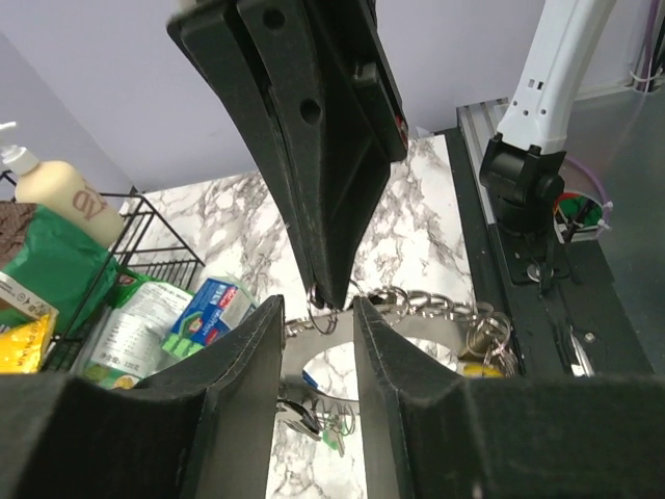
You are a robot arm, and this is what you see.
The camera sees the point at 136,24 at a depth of 67.7 cm.
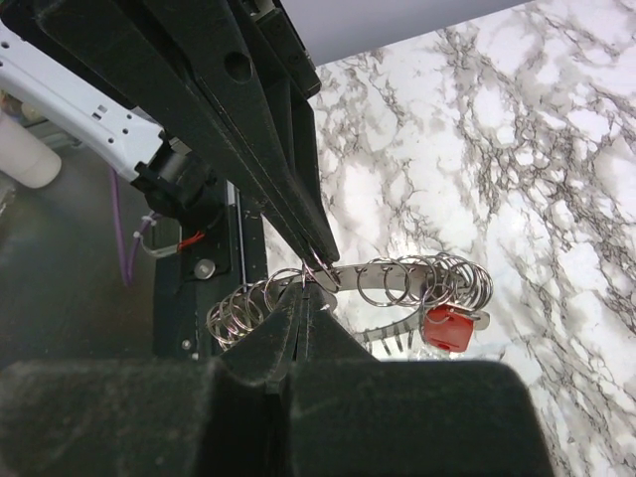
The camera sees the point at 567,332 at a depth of 40.2 cm.
